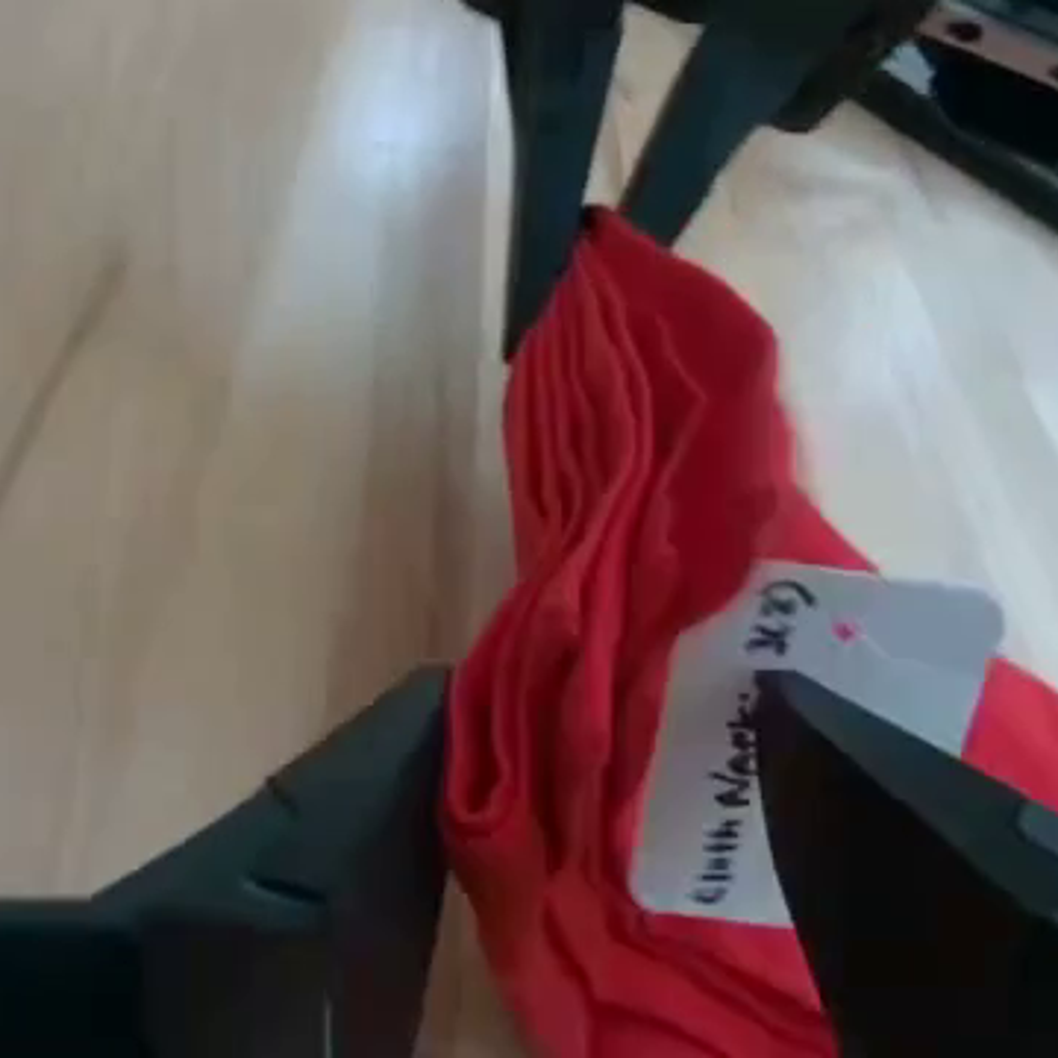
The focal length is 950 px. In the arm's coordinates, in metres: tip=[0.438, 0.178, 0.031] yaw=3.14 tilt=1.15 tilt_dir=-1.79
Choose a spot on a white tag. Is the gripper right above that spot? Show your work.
White tag: pixel (715, 771)
Spot straight below the gripper: (608, 695)
Offset right in the image ≈ 0.012 m
Offset up in the image ≈ -0.008 m
Image right, in the arm's axes = (cos(yaw), sin(yaw)) = (cos(3.14), sin(3.14)) = (-1.000, 0.002)
Image up, in the arm's axes = (-sin(yaw), cos(yaw)) = (-0.002, -1.000)
Move = offset right × image right + offset up × image up = 0.012 × (-1.000, 0.002) + (-0.008) × (-0.002, -1.000) = (-0.012, 0.008) m
Target = tip + move = (0.438, 0.178) + (-0.012, 0.008) = (0.426, 0.186) m
Distance to move = √((-0.012)² + 0.008²) = 0.014 m
Lined up (within 0.02 m)? 0.014 < 0.02, so yes
